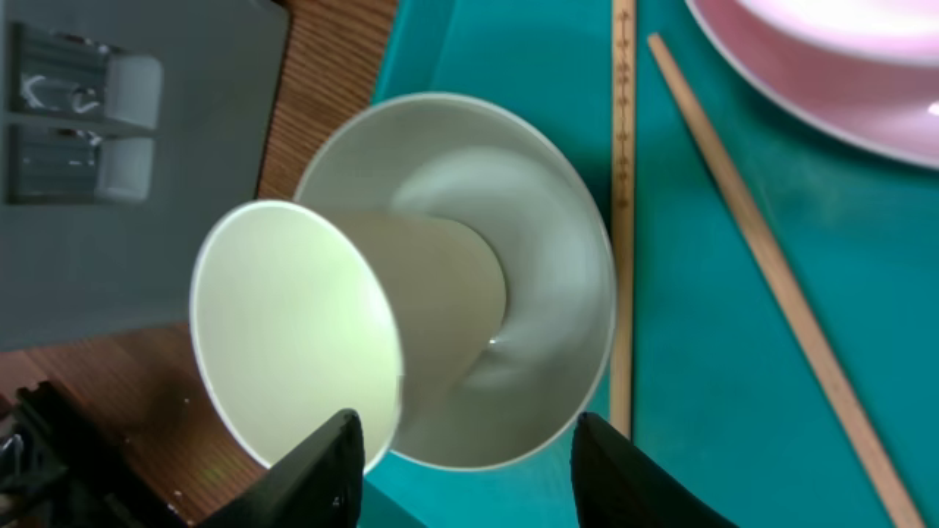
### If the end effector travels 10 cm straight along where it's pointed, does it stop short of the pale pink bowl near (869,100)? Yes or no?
No.

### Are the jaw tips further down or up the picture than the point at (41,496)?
Up.

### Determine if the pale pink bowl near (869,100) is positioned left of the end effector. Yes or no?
No.

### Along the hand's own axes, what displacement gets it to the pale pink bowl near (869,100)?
Right: 10.9 cm, up: 5.8 cm, forward: 6.3 cm.

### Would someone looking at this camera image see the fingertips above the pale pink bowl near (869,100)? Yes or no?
No.

